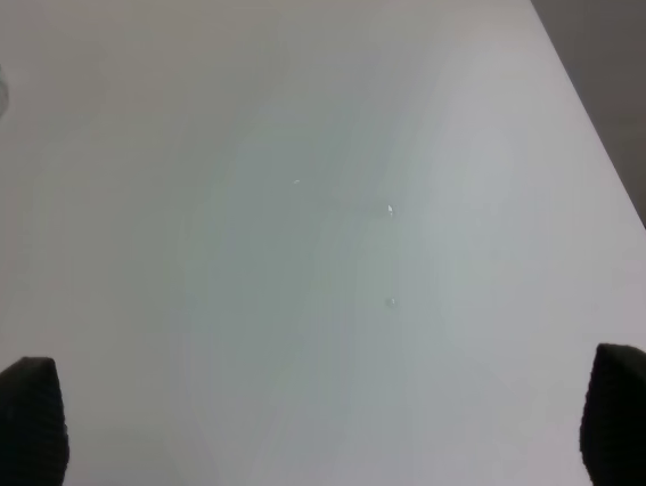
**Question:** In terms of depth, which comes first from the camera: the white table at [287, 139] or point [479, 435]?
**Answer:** I'd say point [479, 435].

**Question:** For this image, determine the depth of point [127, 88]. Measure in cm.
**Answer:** Looks like 43.4 cm.

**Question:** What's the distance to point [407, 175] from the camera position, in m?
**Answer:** Depth: 0.421 m.

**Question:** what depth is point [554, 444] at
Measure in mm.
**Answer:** 327 mm.

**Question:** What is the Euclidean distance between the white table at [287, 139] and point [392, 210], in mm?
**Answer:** 79 mm or so.

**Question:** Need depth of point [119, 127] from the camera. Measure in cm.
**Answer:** About 41.3 cm.

